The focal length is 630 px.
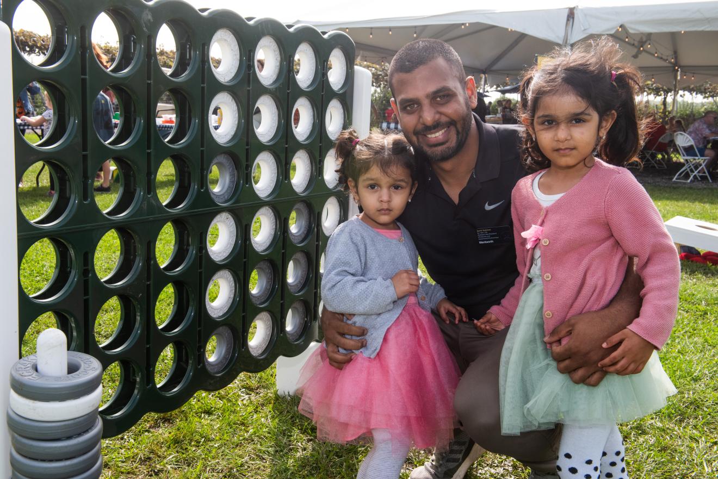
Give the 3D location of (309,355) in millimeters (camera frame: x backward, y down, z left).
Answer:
(-2822, 519, 223)

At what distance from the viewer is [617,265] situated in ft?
5.95

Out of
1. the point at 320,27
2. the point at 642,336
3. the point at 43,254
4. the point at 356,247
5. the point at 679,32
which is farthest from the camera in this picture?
the point at 679,32

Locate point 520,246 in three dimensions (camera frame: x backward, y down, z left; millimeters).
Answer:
(-2049, 21, -526)

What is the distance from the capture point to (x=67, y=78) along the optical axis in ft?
5.16

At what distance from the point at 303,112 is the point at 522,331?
1230mm

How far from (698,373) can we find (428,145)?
6.51 feet

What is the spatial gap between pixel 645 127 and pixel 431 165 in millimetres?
748

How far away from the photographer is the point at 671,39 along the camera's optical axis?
12906 mm

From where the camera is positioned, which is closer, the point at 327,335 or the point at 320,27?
the point at 327,335

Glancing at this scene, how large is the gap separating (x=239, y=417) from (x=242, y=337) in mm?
500

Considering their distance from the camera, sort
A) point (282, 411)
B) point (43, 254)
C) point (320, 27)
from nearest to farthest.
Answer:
1. point (282, 411)
2. point (43, 254)
3. point (320, 27)

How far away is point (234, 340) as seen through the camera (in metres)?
2.33

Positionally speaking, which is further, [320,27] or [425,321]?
[320,27]

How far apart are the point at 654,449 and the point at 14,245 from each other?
2387 millimetres

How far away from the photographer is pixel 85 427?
4.52ft

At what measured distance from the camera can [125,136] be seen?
1823mm

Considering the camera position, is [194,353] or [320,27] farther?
[320,27]

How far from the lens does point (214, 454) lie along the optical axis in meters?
2.38

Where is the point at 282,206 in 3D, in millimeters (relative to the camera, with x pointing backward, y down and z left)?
(-2418, -127, 293)

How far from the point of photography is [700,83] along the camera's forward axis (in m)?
15.8

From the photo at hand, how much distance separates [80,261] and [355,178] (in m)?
0.94

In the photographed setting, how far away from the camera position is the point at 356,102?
274 centimetres
